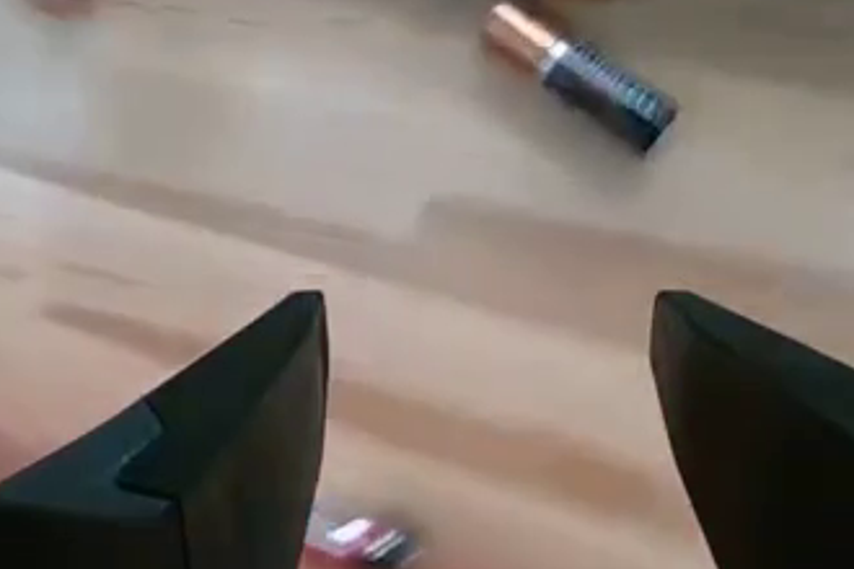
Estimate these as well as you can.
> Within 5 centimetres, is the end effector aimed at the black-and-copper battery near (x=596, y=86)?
Yes
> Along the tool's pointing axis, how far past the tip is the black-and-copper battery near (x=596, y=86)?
Approximately 9.2 centimetres.
